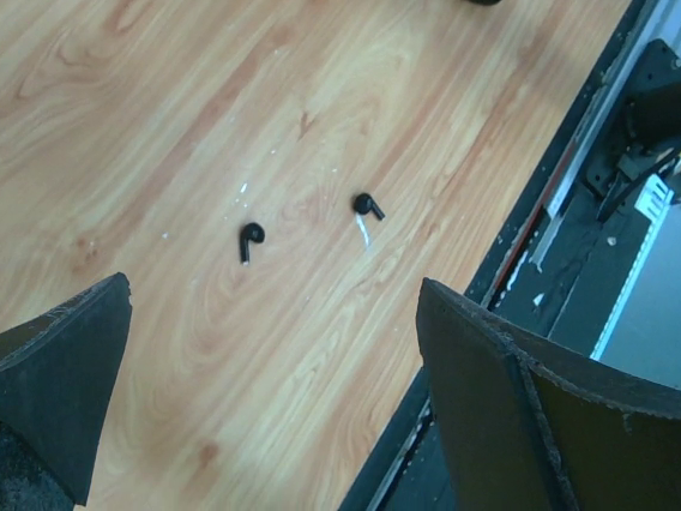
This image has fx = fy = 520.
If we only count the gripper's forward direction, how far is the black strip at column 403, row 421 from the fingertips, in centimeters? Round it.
Approximately 7cm

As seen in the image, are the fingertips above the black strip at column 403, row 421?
Yes

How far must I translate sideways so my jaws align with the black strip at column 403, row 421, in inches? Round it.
Right: 4in

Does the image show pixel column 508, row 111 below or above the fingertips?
Above

